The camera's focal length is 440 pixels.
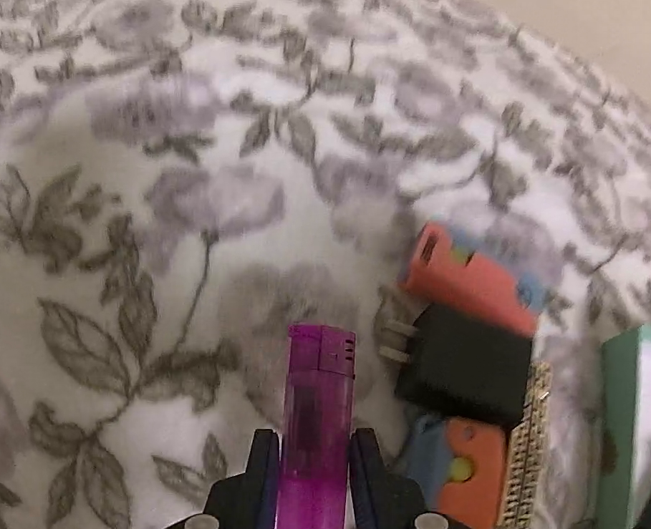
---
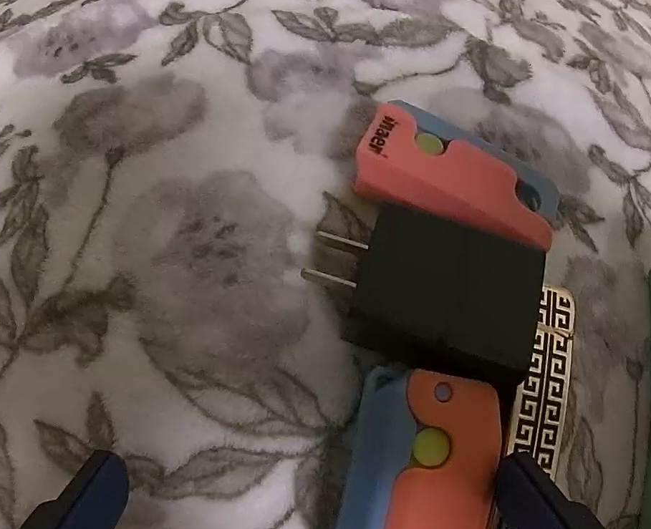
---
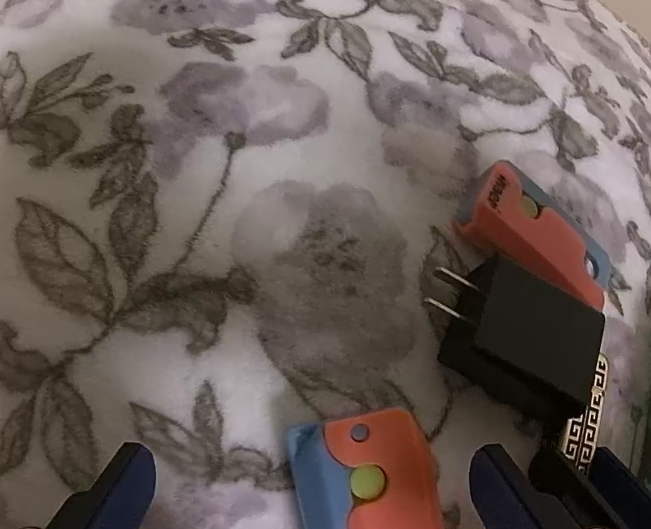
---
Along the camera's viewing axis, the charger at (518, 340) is 5 inches out.
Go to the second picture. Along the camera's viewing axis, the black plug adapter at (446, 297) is 4 inches out.
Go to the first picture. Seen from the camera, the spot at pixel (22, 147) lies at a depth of 8 inches.
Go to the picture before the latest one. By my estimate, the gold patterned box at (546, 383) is 5 inches from the camera.
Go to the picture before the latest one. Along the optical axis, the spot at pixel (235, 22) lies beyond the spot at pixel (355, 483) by 3 inches.
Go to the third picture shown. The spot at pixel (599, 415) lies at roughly 6 inches from the camera.
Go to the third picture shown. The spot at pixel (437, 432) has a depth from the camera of 6 inches.
